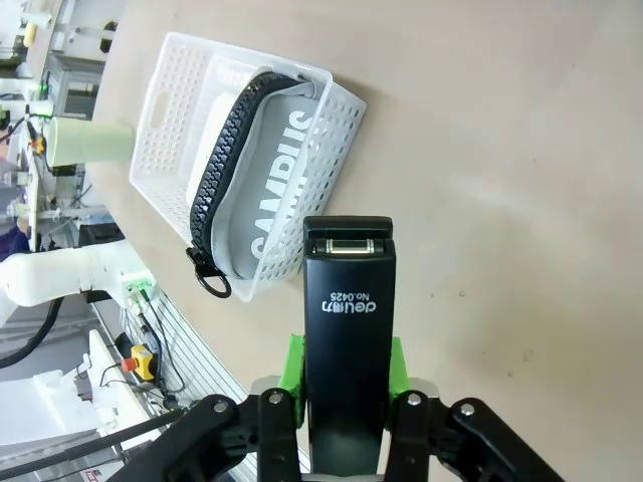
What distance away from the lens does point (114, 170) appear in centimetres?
66.9

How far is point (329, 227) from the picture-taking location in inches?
4.50

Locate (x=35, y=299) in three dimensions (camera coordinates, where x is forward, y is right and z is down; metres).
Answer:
(0.596, -0.608, 0.109)

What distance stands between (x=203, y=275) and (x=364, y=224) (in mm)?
240

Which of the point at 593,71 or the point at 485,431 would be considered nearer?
the point at 485,431

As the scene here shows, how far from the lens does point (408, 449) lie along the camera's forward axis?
0.08 m

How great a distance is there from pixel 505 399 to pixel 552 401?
42 millimetres

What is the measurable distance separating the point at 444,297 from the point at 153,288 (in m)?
0.77

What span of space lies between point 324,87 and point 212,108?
23.3cm

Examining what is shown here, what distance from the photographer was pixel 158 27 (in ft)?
1.74

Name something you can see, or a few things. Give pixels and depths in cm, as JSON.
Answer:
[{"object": "black stapler", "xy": [349, 302], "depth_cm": 10.7}]

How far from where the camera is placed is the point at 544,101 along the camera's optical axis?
0.23 metres

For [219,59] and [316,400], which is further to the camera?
[219,59]

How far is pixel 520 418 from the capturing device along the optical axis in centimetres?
25.8

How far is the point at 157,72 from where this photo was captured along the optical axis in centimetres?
40.0

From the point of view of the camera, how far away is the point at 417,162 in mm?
295

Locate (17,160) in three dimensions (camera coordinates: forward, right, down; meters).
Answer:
(2.024, -2.342, -0.682)

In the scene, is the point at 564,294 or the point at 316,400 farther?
the point at 564,294
